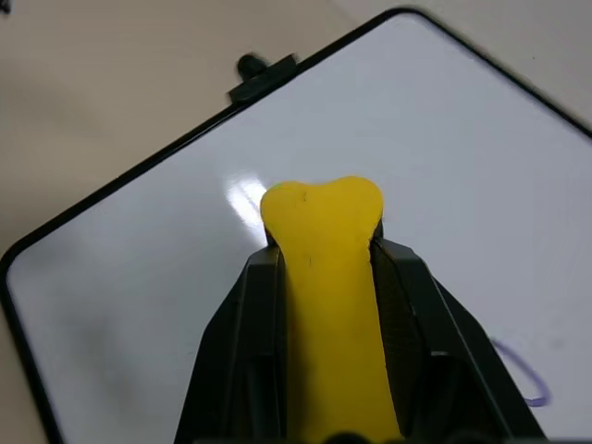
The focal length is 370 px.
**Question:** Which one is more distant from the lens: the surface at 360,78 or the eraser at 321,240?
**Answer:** surface at 360,78

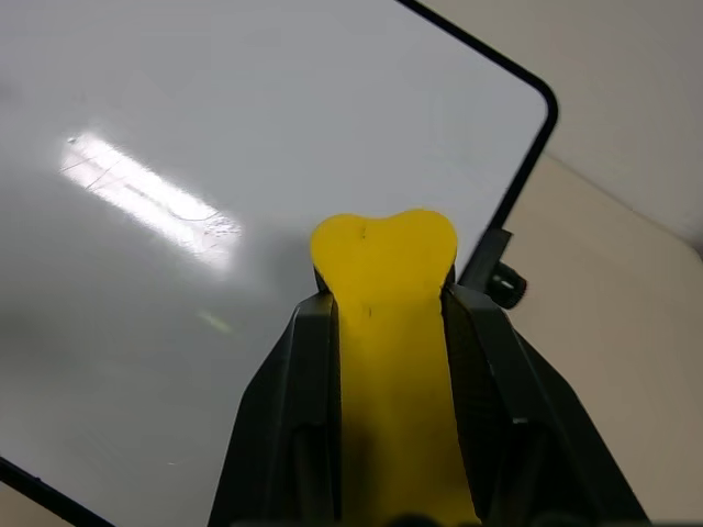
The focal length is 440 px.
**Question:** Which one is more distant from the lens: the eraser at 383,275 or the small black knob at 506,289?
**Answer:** small black knob

